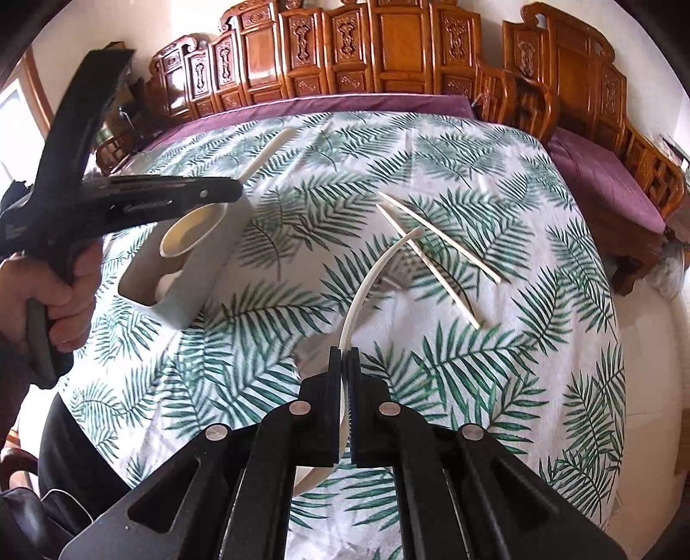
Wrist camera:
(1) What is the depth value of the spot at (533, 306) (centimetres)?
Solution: 22.5 cm
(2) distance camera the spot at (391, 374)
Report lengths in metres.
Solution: 0.215 m
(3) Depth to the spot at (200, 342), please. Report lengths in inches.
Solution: 10.0 in
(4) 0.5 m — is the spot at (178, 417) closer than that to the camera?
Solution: yes
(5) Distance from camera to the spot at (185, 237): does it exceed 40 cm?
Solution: no
